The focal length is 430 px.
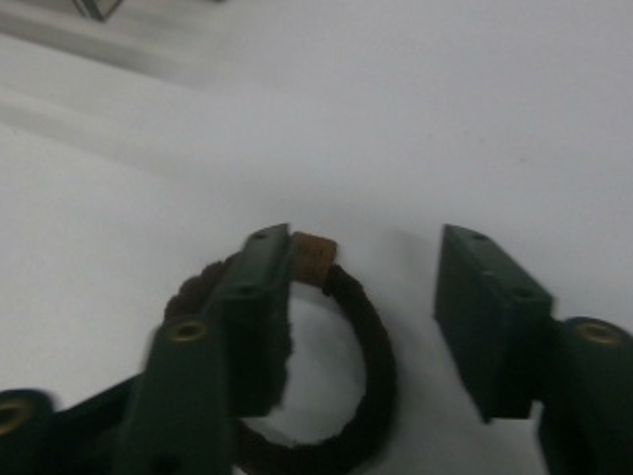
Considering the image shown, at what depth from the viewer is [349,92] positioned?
6.37 inches

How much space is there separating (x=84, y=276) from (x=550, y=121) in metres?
0.165

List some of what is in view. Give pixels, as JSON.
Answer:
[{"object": "dark braided ring", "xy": [380, 347]}]

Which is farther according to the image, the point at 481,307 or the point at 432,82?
the point at 432,82

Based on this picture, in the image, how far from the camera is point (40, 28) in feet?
0.599

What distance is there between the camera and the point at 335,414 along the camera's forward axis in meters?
0.110

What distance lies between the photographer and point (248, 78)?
0.166m

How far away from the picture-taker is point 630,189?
5.47 inches

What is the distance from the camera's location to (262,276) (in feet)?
0.254

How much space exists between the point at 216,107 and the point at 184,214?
4.6 cm

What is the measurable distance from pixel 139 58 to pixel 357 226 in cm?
11.5

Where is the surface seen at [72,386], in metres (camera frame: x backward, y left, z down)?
(-0.114, 0.065, 0.040)

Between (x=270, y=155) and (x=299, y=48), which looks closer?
(x=270, y=155)

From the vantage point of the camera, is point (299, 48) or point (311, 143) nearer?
point (311, 143)

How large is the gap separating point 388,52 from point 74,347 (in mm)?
151

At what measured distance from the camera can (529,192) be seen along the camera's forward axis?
0.139 m

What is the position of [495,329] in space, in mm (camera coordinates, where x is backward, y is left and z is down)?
(-72, -30, 16)

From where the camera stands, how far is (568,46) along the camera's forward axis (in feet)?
0.562
